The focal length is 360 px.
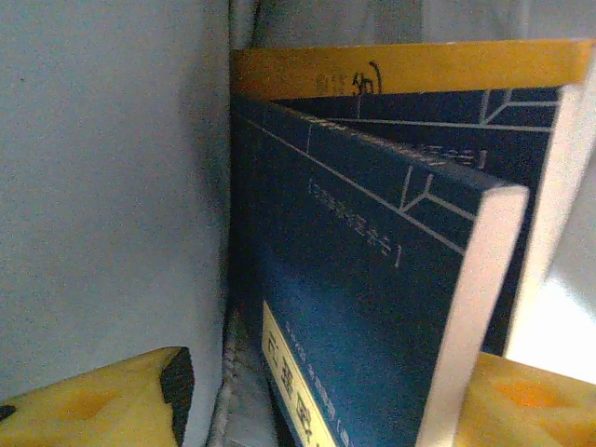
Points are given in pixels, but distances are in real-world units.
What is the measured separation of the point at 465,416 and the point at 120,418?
0.065m

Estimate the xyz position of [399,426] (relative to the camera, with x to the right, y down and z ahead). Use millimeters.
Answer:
(20, 41, 74)

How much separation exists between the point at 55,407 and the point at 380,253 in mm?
68

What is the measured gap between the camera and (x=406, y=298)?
0.067 m

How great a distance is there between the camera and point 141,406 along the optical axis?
6.9cm

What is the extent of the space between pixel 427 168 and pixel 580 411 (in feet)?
0.158

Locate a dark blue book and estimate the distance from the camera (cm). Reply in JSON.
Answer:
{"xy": [354, 279], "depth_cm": 8.4}

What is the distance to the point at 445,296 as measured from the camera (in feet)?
0.191

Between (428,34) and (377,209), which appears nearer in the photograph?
(377,209)

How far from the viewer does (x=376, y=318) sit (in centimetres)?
7.6

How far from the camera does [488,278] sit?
0.055 metres

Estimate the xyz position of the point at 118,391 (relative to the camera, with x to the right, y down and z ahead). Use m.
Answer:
(-0.035, 0.032, 0.069)

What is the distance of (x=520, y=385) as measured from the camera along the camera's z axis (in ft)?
0.233

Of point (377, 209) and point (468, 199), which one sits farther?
point (377, 209)

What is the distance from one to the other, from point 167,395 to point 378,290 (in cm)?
5.3

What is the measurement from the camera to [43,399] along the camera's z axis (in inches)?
2.60

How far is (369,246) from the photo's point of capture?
7.7cm
